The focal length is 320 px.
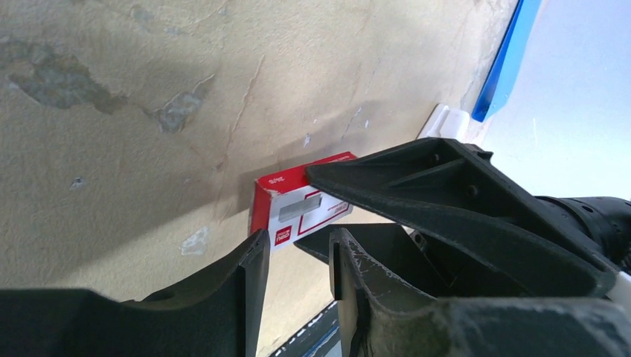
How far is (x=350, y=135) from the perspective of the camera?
0.772ft

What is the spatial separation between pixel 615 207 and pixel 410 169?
0.426 ft

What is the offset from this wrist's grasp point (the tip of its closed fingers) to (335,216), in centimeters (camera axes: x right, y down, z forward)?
(1.6, -0.4, 3.9)

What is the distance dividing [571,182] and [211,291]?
0.81 m

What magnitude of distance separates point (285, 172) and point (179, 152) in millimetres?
51

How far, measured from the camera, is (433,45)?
0.28 metres

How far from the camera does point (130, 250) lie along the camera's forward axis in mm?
131

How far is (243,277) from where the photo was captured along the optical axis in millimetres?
92

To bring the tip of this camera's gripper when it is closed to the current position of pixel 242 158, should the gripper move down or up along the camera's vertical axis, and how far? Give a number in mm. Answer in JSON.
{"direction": "up", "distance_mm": 37}

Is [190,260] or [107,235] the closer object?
[107,235]

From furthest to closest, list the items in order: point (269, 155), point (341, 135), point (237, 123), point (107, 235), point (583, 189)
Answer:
point (583, 189), point (341, 135), point (269, 155), point (237, 123), point (107, 235)

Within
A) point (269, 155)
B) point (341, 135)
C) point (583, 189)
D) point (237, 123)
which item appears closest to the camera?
point (237, 123)

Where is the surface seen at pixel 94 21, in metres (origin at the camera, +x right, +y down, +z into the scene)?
(-0.063, -0.044, 0.088)

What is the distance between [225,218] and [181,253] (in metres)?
0.03

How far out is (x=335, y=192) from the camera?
0.500 ft

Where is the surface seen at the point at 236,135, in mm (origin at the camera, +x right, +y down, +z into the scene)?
(-39, -21, 148)

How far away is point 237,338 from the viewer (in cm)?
8.7

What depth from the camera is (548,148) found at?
0.68m

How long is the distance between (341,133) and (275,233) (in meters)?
0.10

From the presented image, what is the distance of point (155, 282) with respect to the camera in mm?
149

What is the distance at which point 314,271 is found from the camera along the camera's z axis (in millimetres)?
299

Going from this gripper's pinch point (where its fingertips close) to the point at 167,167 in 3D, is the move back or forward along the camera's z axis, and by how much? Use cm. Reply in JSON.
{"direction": "back", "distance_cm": 2.1}

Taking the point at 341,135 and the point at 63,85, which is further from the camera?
the point at 341,135

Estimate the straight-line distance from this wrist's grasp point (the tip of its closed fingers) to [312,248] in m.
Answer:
0.03

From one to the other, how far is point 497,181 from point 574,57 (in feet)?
2.26

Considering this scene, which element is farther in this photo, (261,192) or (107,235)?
(261,192)

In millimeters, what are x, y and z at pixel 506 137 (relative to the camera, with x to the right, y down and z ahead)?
(429, -102, 731)
